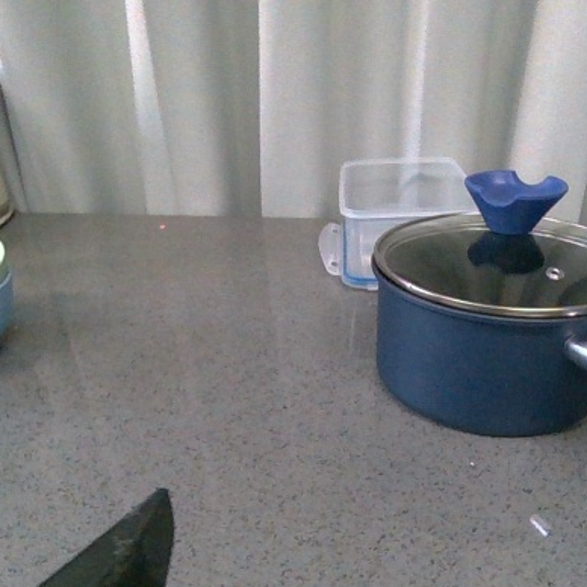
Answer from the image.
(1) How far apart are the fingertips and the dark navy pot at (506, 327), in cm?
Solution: Something like 25 cm.
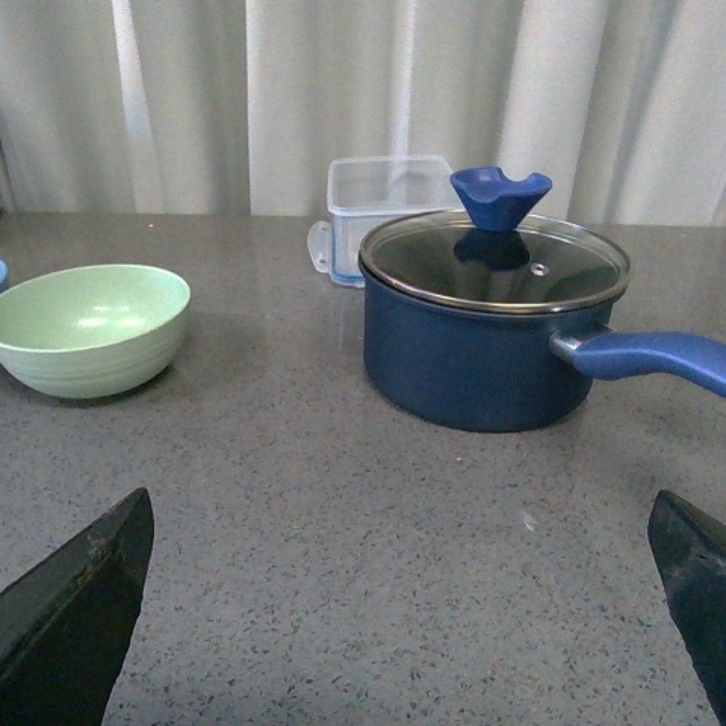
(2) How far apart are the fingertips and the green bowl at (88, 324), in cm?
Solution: Something like 42 cm.
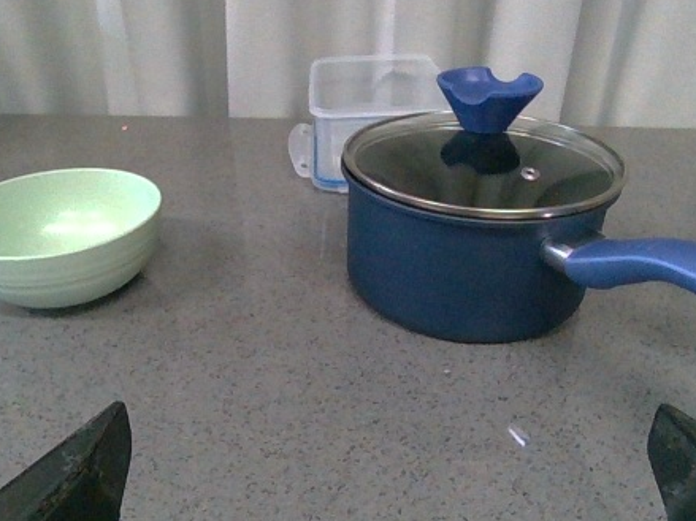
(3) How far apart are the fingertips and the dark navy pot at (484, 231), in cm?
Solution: Something like 25 cm.
